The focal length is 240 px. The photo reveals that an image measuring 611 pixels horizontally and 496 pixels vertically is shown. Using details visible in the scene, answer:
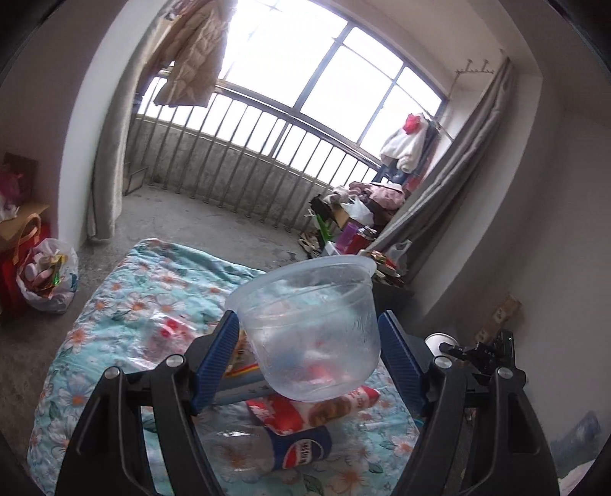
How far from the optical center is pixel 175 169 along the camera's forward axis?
1.807 meters

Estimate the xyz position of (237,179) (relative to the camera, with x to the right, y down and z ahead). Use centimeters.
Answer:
(-63.1, -72.2, 202.6)

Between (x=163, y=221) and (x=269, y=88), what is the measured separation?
1.540 metres

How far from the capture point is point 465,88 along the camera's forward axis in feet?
5.949

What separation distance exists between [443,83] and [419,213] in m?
2.128

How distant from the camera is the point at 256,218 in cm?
228.4

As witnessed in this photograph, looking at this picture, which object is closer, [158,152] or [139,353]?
[139,353]

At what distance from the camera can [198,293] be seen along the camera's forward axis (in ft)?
1.367

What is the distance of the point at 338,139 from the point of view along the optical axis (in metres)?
2.054

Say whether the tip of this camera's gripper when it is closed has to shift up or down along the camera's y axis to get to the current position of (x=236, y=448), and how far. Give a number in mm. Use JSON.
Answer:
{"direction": "down", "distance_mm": 164}

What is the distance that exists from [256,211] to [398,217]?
1362mm

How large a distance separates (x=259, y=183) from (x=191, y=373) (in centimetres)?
219.7

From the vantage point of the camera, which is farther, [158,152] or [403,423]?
[158,152]

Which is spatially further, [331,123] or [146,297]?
[331,123]

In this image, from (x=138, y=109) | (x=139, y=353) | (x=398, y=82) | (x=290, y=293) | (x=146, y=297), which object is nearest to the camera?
(x=290, y=293)

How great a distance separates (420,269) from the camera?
1537 mm

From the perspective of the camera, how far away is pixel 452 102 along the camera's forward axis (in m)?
2.045

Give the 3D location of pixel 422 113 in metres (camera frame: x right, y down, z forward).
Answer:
(1.082, -1.337, 1.687)

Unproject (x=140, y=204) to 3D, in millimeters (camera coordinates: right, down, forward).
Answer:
(-1264, -402, 1437)

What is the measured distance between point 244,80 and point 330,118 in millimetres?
943

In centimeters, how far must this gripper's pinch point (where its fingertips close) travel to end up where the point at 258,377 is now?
14.7

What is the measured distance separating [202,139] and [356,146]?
151.4 centimetres

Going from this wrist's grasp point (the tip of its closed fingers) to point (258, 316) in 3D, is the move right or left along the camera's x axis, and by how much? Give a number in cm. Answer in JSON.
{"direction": "left", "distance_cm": 2.1}

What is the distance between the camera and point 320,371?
0.316 ft

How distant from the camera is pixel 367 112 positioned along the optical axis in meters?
2.102

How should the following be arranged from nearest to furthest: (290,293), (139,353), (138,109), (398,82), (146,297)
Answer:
1. (290,293)
2. (139,353)
3. (146,297)
4. (138,109)
5. (398,82)

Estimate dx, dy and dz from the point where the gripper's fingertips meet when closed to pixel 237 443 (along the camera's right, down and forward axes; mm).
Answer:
(-71, 159, 49)
